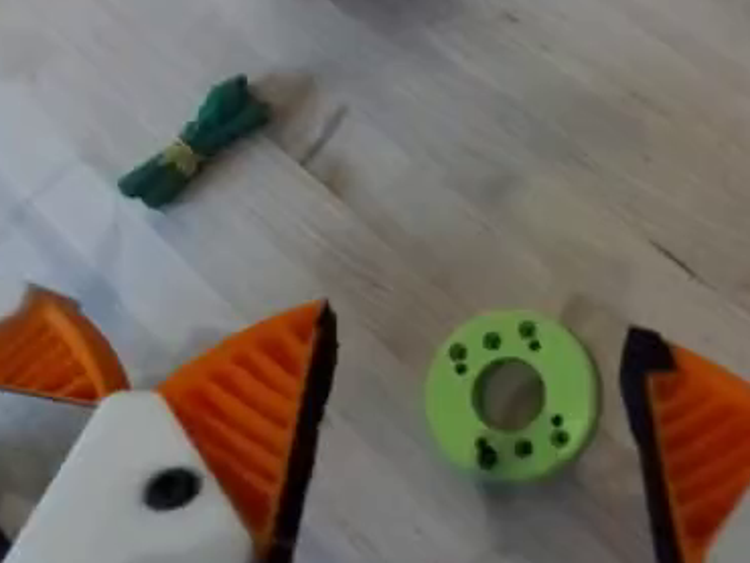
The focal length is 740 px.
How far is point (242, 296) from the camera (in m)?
0.444
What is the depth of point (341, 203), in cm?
44.0
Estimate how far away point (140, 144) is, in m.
0.484
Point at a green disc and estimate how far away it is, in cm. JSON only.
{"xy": [519, 456], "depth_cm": 37.2}
